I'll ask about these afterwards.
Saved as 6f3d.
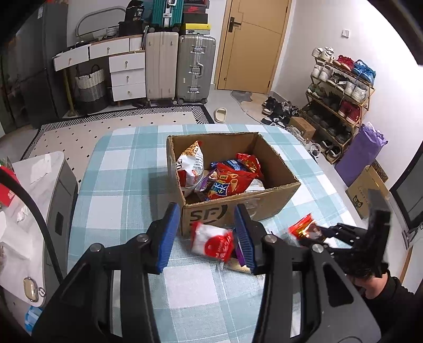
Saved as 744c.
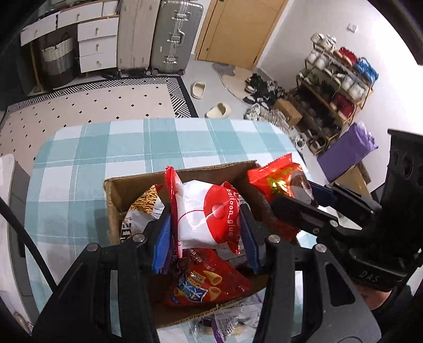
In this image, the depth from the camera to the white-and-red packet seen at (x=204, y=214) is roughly 109 mm.
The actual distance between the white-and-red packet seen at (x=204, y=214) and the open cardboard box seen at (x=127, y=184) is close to 139 mm.
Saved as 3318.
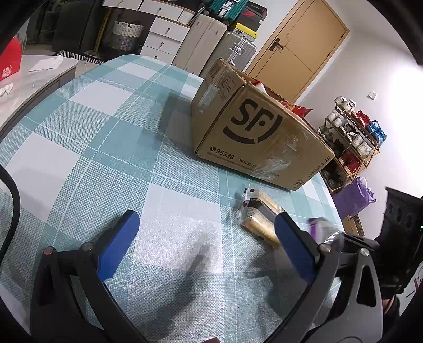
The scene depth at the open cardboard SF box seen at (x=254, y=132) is 206 mm.
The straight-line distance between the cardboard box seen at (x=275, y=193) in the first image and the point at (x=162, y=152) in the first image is 356 mm.
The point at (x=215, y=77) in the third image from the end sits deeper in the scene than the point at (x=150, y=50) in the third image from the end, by 936 mm.
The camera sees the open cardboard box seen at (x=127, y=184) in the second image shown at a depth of 200 mm.
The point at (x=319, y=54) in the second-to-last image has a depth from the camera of 1184 mm.
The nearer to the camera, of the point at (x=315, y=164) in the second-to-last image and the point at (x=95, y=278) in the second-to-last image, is the point at (x=95, y=278) in the second-to-last image.
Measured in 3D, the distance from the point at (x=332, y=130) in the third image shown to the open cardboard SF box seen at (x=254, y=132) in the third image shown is 2285 mm.
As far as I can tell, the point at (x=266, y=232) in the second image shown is 82 mm from the camera.
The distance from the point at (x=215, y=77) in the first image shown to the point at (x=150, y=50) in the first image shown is 1186 mm.
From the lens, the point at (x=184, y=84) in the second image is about 1441 mm away.
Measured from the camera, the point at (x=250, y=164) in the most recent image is 249 mm away.
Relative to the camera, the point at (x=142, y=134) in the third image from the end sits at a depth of 547 mm.
